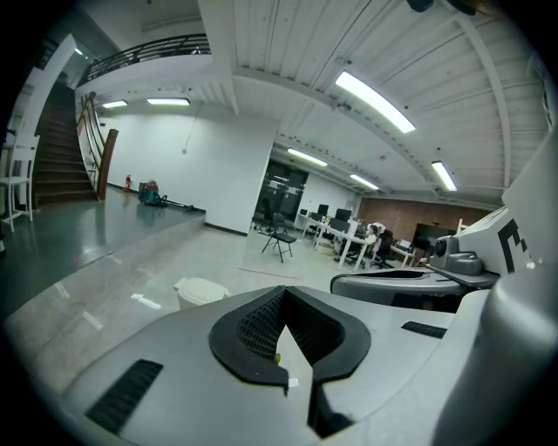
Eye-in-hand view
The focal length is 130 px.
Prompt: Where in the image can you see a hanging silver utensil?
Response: Hanging silver utensil not visible.

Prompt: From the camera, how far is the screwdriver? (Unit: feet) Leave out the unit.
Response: Not visible.

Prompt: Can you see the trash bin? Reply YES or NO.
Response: YES.

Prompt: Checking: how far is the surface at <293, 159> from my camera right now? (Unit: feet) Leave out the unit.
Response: 14.6

